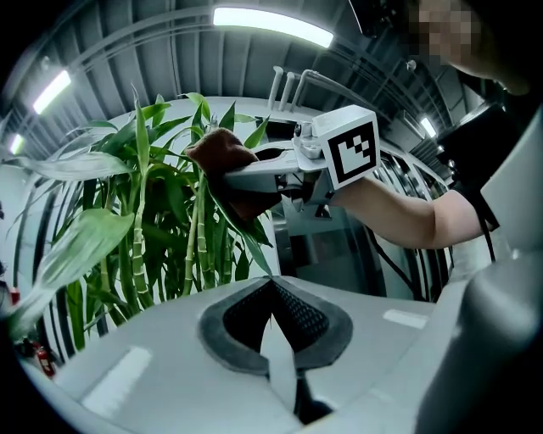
Prompt: Does the stalks at (201, 243) lie beyond 10 centimetres of the camera?
Response: yep

Prompt: Does the spot at (245, 110) lie beyond 200 centimetres of the camera?
Response: nope

Prompt: Does the spot at (280, 264) lie beyond 40 centimetres of the camera?
Response: yep

Prompt: Does the spot at (274, 209) lie beyond 50 centimetres of the camera?
Response: yep

Prompt: Does the spot at (298, 141) lie beyond 20 centimetres of the camera?
Response: nope

